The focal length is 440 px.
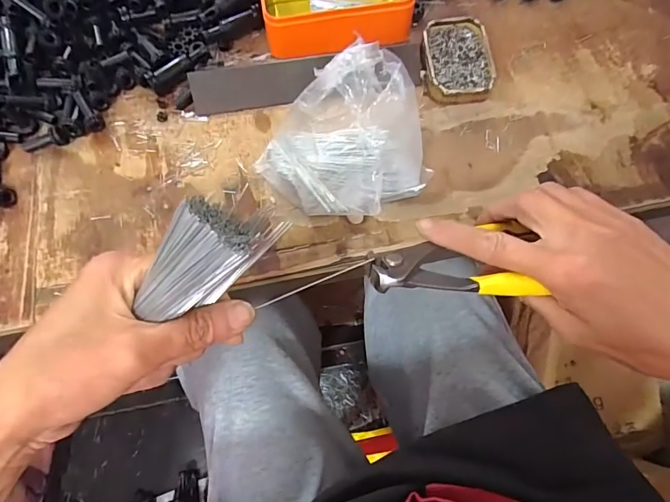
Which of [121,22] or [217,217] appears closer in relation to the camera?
[217,217]

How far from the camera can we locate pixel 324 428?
0.441 m

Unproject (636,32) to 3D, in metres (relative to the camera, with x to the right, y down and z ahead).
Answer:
(0.298, -0.216, 0.438)

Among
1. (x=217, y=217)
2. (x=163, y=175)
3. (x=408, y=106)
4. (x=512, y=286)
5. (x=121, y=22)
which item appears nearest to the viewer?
(x=217, y=217)

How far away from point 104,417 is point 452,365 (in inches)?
36.09

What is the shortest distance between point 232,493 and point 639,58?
567mm

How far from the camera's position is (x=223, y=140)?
1.366 ft

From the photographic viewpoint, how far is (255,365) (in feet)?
1.372

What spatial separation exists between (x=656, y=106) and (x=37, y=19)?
0.590 metres

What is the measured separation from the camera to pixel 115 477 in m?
0.998

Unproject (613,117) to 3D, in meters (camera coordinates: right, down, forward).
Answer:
(0.259, -0.124, 0.411)

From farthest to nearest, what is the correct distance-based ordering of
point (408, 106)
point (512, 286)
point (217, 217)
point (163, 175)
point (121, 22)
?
point (121, 22) > point (163, 175) > point (408, 106) > point (512, 286) > point (217, 217)

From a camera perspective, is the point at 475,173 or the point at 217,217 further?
the point at 475,173

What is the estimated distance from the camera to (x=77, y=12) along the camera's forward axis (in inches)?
16.70

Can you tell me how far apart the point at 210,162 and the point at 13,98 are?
0.189 m

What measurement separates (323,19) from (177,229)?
0.301 m

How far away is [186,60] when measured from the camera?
16.65 inches

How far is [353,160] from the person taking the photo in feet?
1.132

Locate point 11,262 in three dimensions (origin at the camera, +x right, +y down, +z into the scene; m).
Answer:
(-0.277, 0.010, 0.379)

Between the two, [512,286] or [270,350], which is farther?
[270,350]

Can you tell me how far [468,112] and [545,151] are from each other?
0.258 feet

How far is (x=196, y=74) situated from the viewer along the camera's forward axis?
41.0 centimetres

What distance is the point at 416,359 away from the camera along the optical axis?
456 mm
